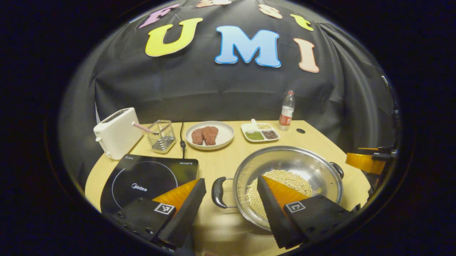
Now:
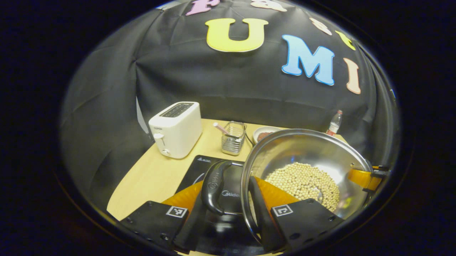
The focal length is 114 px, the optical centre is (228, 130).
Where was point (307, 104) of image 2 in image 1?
[251, 91]
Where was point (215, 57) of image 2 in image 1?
[151, 62]
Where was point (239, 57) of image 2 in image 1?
[173, 58]
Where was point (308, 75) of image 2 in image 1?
[246, 61]
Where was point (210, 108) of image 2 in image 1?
[151, 112]
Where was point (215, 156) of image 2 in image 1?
[147, 155]
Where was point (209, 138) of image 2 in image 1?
[147, 140]
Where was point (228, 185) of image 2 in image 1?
[138, 181]
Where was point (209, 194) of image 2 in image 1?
on the gripper
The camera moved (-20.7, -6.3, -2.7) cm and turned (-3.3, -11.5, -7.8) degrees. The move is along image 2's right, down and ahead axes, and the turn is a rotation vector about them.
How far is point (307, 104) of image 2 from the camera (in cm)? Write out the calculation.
Same point in image 1: (251, 91)
Lens distortion: too large to triangulate
Depth by eye ≈ 53.6 cm
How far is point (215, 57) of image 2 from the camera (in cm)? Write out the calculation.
Same point in image 1: (151, 62)
Lens distortion: too large to triangulate
Depth by eye ≈ 47.5 cm
